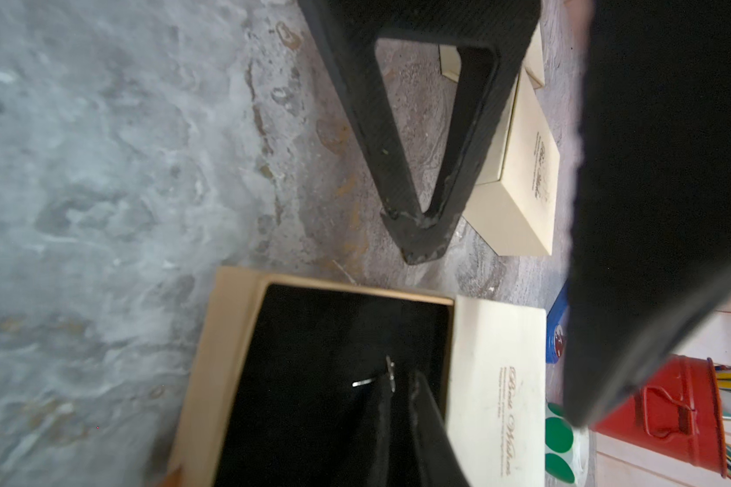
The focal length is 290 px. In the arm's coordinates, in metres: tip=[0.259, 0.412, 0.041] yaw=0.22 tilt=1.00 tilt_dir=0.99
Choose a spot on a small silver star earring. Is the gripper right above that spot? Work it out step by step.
Small silver star earring: at (389, 372)
Spot straight below the gripper: (399, 390)
Gap right in the picture: about -0.006 m
Gap up in the picture: about 0.007 m
Picture right, in the arm's axes = (cos(yaw), sin(yaw)) = (cos(0.22), sin(0.22)) = (0.976, 0.218)
Picture up, in the arm's axes = (-sin(yaw), cos(yaw)) = (-0.218, 0.976)
Move = gap right * picture right + gap up * picture up = -0.006 * (0.976, 0.218) + 0.007 * (-0.218, 0.976) = (-0.007, 0.006) m
New position = tip + move = (0.259, 0.412) + (-0.007, 0.006) = (0.252, 0.418) m
Distance to move = sqrt((-0.007)^2 + 0.006^2) = 0.009 m
Lined up (within 0.02 m)? 0.009 < 0.02, so yes
